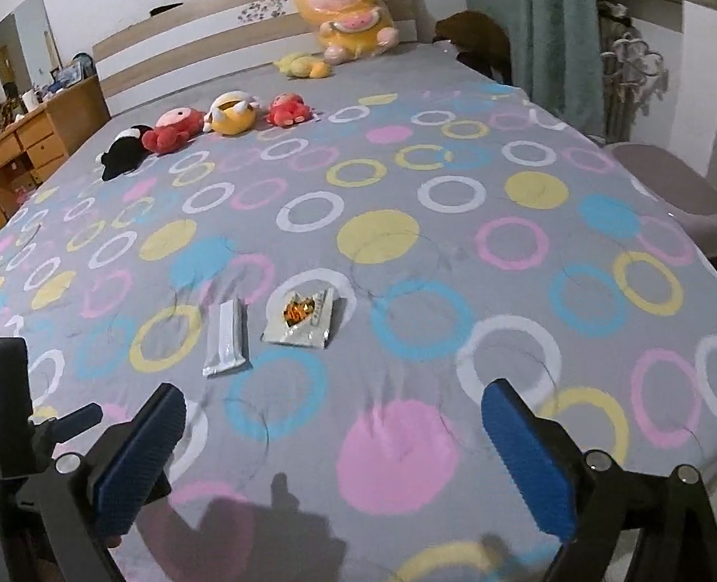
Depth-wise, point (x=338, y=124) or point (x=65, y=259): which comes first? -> Point (x=65, y=259)
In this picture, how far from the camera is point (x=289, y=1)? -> About 139.7 cm
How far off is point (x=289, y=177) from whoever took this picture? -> About 65.2 cm
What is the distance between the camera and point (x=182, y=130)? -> About 91.2 cm
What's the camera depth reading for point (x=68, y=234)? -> About 68.4 cm
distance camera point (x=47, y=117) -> About 120.3 cm
